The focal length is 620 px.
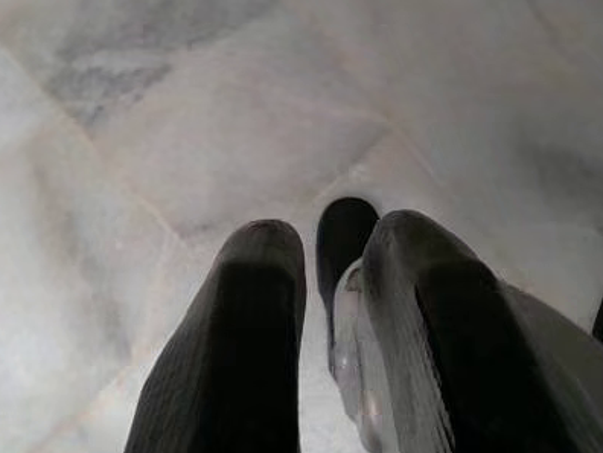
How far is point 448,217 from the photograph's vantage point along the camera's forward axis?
0.637m

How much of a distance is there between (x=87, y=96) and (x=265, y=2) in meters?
0.210

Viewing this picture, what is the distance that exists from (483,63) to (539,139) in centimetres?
9.6

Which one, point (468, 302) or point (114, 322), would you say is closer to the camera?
point (468, 302)

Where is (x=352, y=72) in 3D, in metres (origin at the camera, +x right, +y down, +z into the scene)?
(0.052, -0.157, 0.631)

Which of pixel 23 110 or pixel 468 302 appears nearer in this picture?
pixel 468 302

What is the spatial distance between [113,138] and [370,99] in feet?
0.885

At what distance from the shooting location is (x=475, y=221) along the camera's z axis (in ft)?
2.087

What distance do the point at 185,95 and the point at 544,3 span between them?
0.378m

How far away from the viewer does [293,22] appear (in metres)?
0.630

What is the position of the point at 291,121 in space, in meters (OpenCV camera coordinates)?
(-0.010, -0.108, 0.636)

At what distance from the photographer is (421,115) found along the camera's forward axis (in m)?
0.632

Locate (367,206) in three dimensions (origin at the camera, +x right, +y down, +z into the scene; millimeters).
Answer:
(67, -20, 634)

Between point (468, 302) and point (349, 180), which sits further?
point (349, 180)

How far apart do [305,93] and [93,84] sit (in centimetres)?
22.2

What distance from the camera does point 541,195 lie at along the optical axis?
634mm

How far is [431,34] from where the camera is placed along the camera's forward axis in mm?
627

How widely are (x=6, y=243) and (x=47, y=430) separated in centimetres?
20.2

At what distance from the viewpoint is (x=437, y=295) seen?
0.233ft

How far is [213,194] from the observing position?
643 mm

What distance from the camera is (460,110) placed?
2.070 ft
